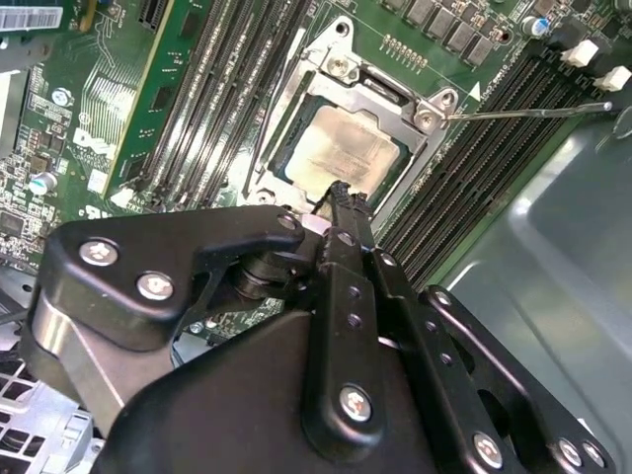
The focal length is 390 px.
distance camera the cpu at <341, 153>
In cm, please. Digits only.
Answer:
17.9
need distance the spot at pixel <600, 111> to the cpu at <341, 153>
In cm, please. Digits only.
Answer:
11.8
What's the range from the camera to the spot at pixel <274, 414> in cm? Digits only.
Answer:
6.2
i need the depth for the spot at pixel <372, 81>
In cm, please. Digits only.
Answer:
16.7
Which is closer to the camera if you compare the spot at pixel <567, 321> and the spot at pixel <600, 111>?
Answer:
spot at pixel <567, 321>
I need to know if the spot at pixel <611, 37> is closer than 40 centimetres to the camera.
Answer:
yes
Tell me the distance from the viewpoint to the spot at pixel <280, 29>. In cm, please. Digits only.
Answer:
15.8
